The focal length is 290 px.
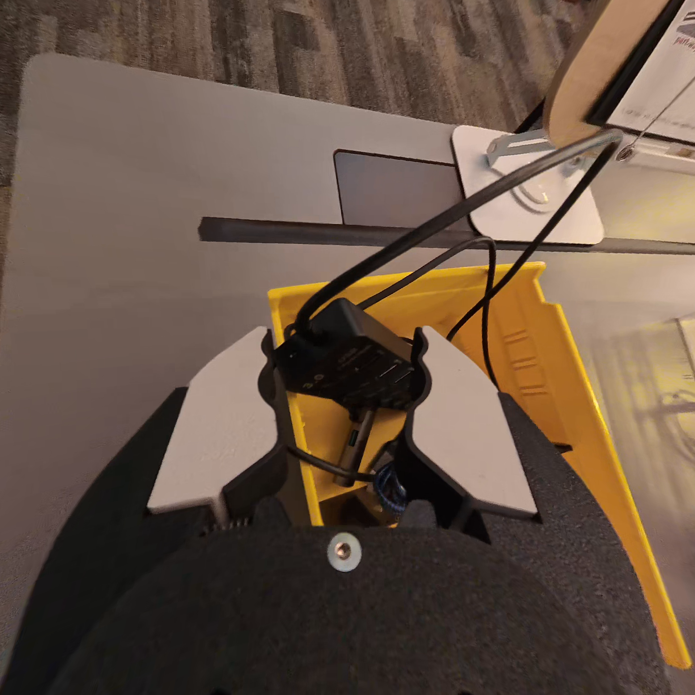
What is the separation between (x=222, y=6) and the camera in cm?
123.2

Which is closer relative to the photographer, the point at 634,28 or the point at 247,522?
the point at 247,522

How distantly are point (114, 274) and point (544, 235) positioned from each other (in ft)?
1.020

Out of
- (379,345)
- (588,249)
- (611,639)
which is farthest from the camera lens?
(588,249)

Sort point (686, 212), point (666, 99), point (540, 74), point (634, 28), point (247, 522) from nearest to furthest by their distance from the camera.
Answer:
point (247, 522), point (634, 28), point (666, 99), point (686, 212), point (540, 74)

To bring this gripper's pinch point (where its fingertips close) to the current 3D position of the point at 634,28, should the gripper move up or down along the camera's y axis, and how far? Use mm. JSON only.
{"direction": "up", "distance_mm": 182}

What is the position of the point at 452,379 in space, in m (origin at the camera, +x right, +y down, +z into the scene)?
(0.034, 0.010, 0.094)

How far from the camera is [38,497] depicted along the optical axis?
0.193 m

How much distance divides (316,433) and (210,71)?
1.551 meters

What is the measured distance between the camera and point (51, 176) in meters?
0.239

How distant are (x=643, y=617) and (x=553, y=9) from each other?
3.252 meters

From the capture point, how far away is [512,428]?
78 mm

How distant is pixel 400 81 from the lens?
1.411 m

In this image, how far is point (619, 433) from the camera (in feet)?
1.137

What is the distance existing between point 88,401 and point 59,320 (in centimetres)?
6.5

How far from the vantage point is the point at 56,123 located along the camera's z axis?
0.249m

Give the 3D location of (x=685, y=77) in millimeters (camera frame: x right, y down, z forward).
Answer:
(231, -185, 199)

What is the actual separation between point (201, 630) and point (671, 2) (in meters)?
0.339

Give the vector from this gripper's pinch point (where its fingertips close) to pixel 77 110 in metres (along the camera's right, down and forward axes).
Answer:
(-0.236, -0.200, 0.112)

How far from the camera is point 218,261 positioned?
261mm

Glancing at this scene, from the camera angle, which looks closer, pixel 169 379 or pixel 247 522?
pixel 247 522

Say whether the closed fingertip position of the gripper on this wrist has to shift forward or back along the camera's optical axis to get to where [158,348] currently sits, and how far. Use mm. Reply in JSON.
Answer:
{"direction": "forward", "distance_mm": 89}

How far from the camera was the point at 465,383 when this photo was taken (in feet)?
0.305

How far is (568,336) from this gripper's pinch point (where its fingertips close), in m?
0.181

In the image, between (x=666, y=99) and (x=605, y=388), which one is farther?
(x=605, y=388)

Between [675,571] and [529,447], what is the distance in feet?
1.520

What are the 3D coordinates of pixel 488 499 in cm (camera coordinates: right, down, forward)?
(3.0, 3.2, 6.2)
